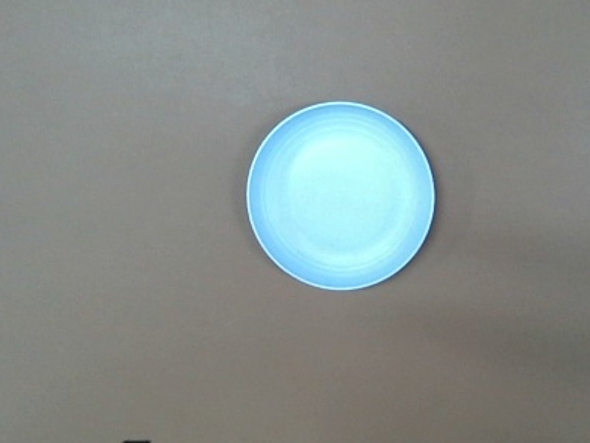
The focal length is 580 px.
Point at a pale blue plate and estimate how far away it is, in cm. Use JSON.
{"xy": [341, 195], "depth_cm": 63.8}
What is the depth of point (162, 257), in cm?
67.0
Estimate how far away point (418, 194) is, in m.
0.63
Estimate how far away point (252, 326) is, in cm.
68.0
